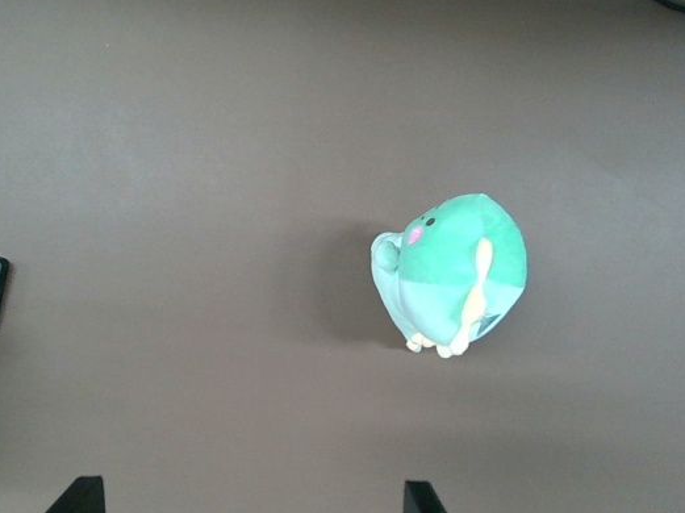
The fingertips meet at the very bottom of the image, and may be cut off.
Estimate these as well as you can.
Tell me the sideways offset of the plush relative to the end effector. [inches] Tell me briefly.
5 inches to the right.
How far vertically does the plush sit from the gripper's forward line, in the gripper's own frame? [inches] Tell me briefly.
I'd say 2 inches up.
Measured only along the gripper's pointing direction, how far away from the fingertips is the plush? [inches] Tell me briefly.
Around 9 inches forward.
